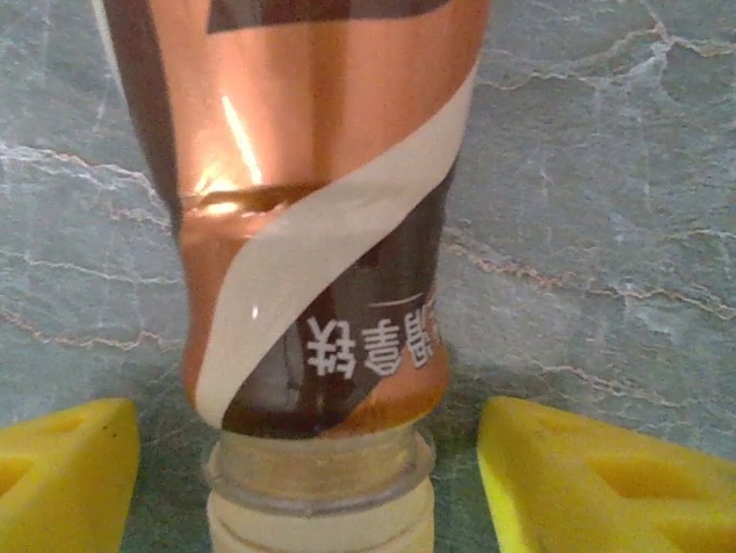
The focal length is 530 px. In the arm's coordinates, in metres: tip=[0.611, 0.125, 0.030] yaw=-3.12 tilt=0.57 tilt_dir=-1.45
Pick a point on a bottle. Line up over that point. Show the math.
Bottle: at (293, 42)
Going straight down, the gripper lands at: (309, 422)
Gap right in the picture ~ 0.002 m
Gap up in the picture ~ 0.048 m
Picture right, in the arm's axes = (cos(yaw), sin(yaw)) = (cos(-3.12), sin(-3.12)) = (-1.000, -0.022)
Picture up, in the arm's axes = (-sin(yaw), cos(yaw)) = (0.022, -1.000)
Move = gap right * picture right + gap up * picture up = 0.002 * (-1.000, -0.022) + 0.048 * (0.022, -1.000) = (-0.001, -0.048) m
Goal = tip + move = (0.611, 0.125) + (-0.001, -0.048) = (0.610, 0.077) m
Length of the move = sqrt((-0.001)**2 + (-0.048)**2) = 0.048 m
Lined up to begin with (within 0.02 m)? 0.048 >= 0.02, so no
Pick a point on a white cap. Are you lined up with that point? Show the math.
White cap: at (397, 526)
Going straight down, the gripper lands at: (309, 422)
Gap right in the picture ~ 0.013 m
Gap up in the picture ~ -0.006 m
Picture right, in the arm's axes = (cos(yaw), sin(yaw)) = (cos(-3.12), sin(-3.12)) = (-1.000, -0.022)
Picture up, in the arm's axes = (-sin(yaw), cos(yaw)) = (0.022, -1.000)
Move = gap right * picture right + gap up * picture up = 0.013 * (-1.000, -0.022) + (-0.006) * (0.022, -1.000) = (-0.013, 0.006) m
Goal = tip + move = (0.611, 0.125) + (-0.013, 0.006) = (0.598, 0.131) m
Length of the move = sqrt((-0.013)**2 + 0.006**2) = 0.014 m
Lined up (within 0.02 m)? 0.014 < 0.02, so yes
